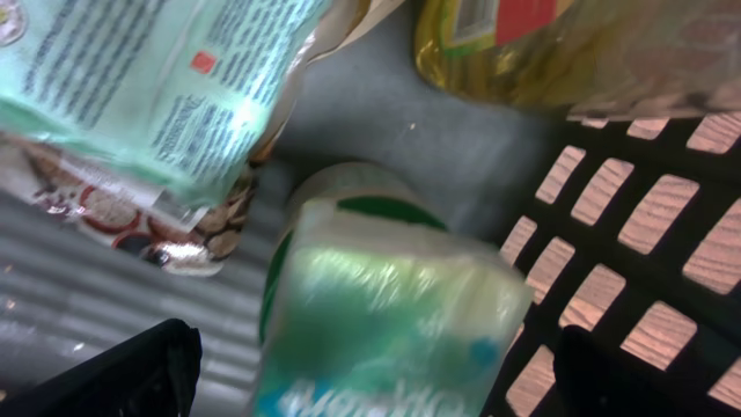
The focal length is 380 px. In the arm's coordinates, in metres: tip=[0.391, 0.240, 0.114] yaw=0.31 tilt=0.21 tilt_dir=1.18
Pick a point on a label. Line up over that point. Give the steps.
Label: pixel (484, 23)
Where the gripper would land: (367, 342)
Gap right in the image ≈ 0.035 m
Gap up in the image ≈ 0.079 m
Image right, in the arm's axes = (cos(yaw), sin(yaw)) = (cos(0.31), sin(0.31)) = (0.952, 0.305)
Image up, in the arm's axes = (-sin(yaw), cos(yaw)) = (-0.305, 0.952)
Move = gap right × image right + gap up × image up = 0.035 × (0.952, 0.305) + 0.079 × (-0.305, 0.952) = (0.009, 0.086) m
Target = tip + move = (0.391, 0.240) + (0.009, 0.086) = (0.400, 0.326) m
Distance to move = √(0.009² + 0.086²) = 0.086 m
Lined up before the move (within 0.02 m)? 0.086 ≥ 0.02, so no
